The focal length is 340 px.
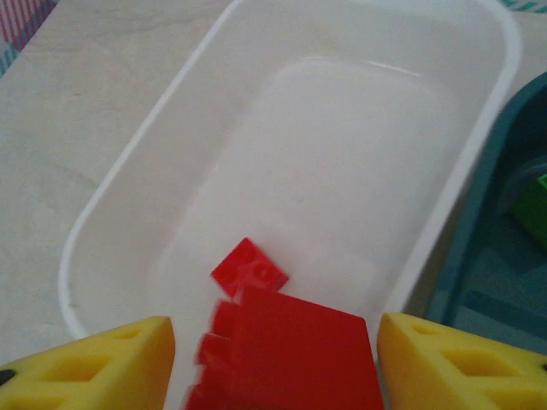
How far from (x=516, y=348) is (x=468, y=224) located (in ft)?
0.21

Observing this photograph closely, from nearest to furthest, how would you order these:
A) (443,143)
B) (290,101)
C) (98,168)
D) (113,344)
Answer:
(113,344)
(443,143)
(290,101)
(98,168)

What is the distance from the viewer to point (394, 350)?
0.272ft

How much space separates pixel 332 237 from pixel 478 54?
122mm

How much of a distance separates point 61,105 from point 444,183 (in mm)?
349

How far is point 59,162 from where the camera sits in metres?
0.30

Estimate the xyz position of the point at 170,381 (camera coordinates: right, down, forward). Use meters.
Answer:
(-0.060, 0.107, 0.203)

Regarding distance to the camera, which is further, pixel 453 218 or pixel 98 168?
pixel 98 168

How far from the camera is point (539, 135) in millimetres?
159

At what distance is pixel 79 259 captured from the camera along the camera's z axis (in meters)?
0.18

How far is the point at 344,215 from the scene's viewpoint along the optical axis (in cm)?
20.5

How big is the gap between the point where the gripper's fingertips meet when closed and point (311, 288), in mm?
107

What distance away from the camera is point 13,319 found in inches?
10.02

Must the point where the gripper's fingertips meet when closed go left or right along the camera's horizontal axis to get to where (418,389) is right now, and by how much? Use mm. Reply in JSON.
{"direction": "right", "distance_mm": 30}

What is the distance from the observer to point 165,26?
1.072ft

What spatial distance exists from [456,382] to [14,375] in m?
0.08

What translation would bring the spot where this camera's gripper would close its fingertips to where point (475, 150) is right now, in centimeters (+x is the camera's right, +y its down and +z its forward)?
(8.2, -5.8, 4.2)

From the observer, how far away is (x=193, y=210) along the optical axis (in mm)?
236

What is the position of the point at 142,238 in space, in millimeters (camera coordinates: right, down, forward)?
(-84, 22, 221)

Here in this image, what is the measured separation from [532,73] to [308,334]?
22.1 centimetres

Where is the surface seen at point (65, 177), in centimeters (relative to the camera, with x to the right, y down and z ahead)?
(-18.0, -2.5, 29.3)

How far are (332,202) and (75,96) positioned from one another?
0.28 meters

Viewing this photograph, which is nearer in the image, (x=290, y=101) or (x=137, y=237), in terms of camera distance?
(x=137, y=237)

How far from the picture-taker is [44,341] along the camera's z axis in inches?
9.44

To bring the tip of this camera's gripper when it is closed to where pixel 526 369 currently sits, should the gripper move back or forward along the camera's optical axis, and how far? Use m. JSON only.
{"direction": "back", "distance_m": 0.031}

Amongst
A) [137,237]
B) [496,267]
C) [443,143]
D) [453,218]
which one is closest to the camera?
[453,218]

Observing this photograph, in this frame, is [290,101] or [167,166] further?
[290,101]
